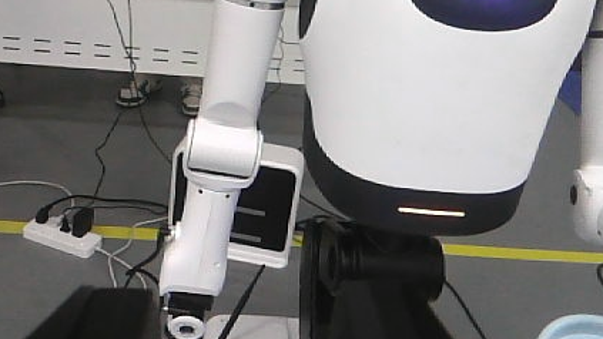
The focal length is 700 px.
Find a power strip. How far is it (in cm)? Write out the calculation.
Location: (44, 234)
Opposite edges: (28, 223), (98, 247)
Apparent size = √((98 − 28)² + (247 − 223)²) = 74 px
Actual size ≈ 22.2 cm
Depth = focal length × actual size ÷ apparent size = 700 × 22.2 ÷ 74 = 210.0 cm
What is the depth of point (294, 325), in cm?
134.7
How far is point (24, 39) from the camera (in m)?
2.26
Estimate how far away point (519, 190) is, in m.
0.81
